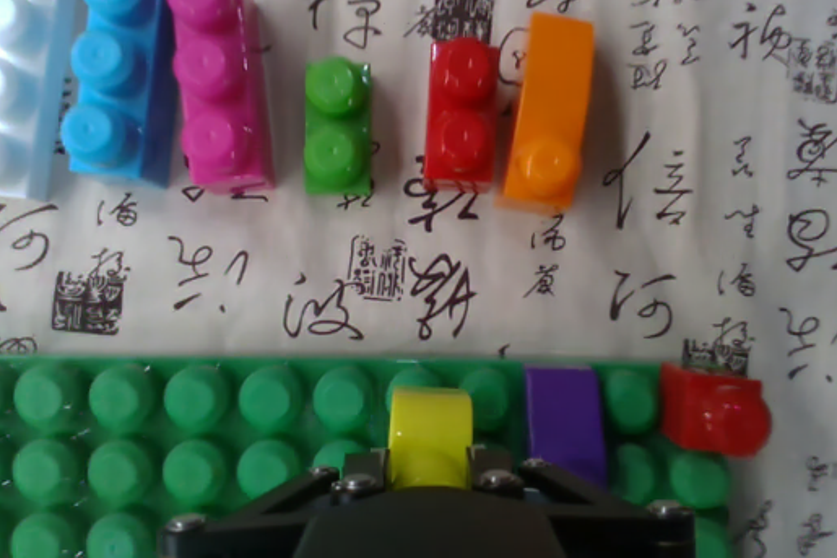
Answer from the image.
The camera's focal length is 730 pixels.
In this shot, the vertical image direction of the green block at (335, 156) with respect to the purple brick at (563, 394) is up.
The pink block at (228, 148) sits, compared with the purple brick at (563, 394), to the left in the photo.
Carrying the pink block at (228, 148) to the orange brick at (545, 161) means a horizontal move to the right in the frame.
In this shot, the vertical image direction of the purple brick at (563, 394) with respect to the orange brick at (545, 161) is down.
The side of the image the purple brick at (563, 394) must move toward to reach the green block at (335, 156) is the left.
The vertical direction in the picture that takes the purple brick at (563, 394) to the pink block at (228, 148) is up.
